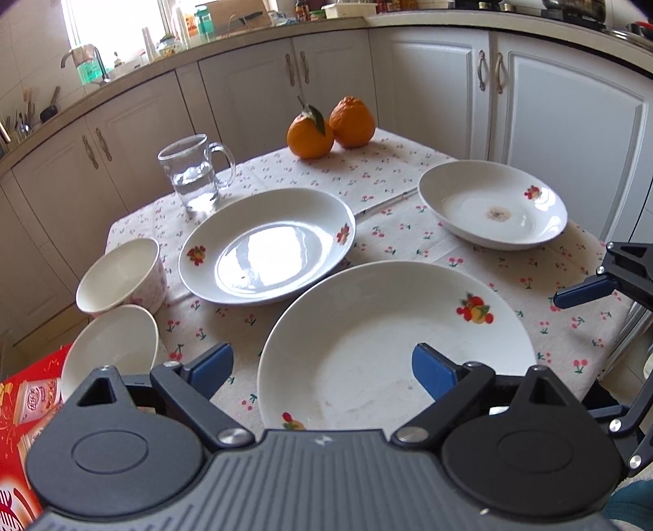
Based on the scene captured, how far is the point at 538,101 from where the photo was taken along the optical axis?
2.055ft

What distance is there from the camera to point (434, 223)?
32.7 cm

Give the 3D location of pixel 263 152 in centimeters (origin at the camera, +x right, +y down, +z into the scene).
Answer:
(-25.3, -52.0, 119.7)

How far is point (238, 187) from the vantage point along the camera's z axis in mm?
461

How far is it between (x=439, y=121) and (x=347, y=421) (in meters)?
1.199

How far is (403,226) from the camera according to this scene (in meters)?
0.330

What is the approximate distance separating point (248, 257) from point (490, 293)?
0.243 m

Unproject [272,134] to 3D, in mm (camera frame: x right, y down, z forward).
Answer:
(-212, -593, 1172)

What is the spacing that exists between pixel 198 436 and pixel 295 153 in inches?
19.58

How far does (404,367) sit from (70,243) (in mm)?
1338

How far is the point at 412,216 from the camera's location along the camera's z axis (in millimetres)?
342

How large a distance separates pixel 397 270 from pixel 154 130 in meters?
1.100

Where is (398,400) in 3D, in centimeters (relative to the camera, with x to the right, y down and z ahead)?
(5.1, 8.6, 19.1)

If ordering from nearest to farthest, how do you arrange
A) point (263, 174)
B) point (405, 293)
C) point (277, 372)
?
point (277, 372) < point (405, 293) < point (263, 174)

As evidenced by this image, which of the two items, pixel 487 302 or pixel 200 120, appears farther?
pixel 200 120

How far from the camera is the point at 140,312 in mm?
218

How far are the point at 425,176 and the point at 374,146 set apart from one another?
0.208 metres

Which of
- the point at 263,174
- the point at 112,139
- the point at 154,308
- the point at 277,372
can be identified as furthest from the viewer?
the point at 112,139

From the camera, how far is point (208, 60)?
0.853 meters

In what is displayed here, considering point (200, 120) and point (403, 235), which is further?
point (200, 120)

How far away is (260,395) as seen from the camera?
0.575 ft

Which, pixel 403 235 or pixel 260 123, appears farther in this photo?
pixel 260 123

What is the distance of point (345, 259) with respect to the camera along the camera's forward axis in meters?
0.298
